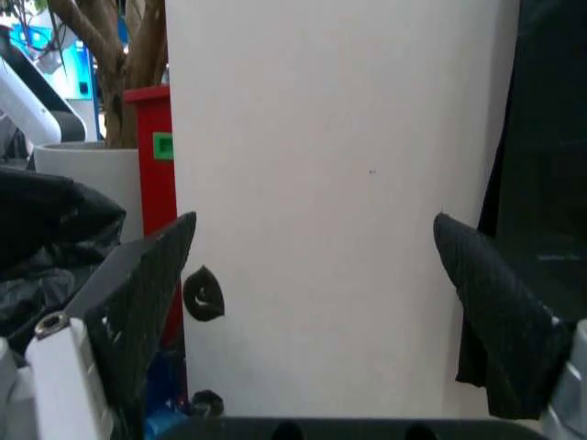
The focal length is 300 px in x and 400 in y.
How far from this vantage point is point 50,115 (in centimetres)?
133.5

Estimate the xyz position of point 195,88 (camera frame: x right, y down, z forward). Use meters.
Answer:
(-0.129, -0.132, 0.397)

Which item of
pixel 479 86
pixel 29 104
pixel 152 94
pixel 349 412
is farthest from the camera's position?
pixel 29 104

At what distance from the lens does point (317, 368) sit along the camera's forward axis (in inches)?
17.10

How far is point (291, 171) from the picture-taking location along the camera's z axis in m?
0.392

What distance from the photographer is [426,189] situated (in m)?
0.364

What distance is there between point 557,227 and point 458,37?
0.596 ft

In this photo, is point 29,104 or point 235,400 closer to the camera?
point 235,400

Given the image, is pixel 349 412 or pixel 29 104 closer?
pixel 349 412

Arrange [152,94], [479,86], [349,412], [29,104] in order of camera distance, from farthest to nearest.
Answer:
[29,104]
[152,94]
[349,412]
[479,86]

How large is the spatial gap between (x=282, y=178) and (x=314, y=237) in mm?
73

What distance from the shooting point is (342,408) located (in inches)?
17.22

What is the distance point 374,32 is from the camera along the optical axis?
0.344 m

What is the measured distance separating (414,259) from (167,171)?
0.477m

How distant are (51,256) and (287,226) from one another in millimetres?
300

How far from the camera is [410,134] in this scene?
14.03 inches

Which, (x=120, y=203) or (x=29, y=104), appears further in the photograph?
(x=29, y=104)

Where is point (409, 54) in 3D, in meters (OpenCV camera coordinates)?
(0.135, -0.143, 0.341)

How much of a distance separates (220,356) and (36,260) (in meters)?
0.259

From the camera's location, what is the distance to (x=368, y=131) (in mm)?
365

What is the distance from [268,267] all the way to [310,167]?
0.402 ft

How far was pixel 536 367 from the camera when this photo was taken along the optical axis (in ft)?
0.254

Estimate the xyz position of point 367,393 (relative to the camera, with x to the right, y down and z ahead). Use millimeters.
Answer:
(108, 187, 426)
